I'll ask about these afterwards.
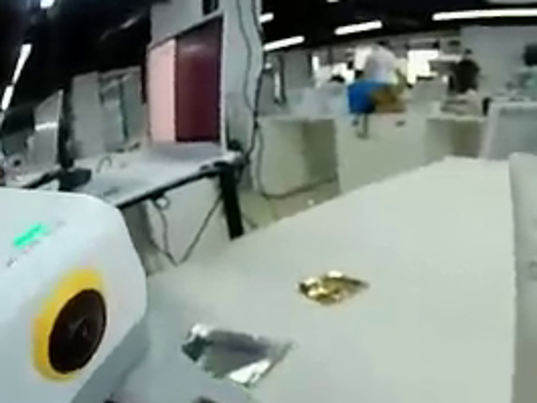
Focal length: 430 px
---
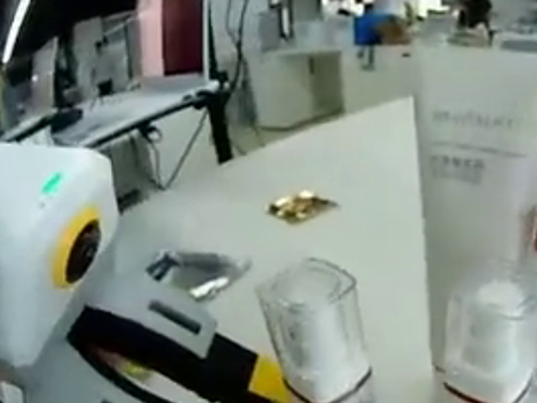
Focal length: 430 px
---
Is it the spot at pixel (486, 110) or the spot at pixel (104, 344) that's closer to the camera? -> The spot at pixel (486, 110).
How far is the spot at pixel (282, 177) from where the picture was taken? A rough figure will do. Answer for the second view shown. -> Approx. 0.6 m.
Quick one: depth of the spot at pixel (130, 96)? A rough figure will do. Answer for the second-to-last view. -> Approx. 5.2 m.
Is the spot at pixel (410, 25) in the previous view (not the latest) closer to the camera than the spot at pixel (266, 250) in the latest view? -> No.
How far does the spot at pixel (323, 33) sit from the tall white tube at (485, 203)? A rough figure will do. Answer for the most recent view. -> Approx. 3.5 m.
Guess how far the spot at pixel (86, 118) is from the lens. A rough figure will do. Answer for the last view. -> Approx. 0.8 m.
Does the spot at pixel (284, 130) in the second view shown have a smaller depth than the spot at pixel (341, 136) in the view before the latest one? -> No.
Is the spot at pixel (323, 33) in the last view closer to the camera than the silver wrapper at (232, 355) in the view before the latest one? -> No.
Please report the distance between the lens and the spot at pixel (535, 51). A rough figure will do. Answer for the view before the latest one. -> Approx. 4.2 m.
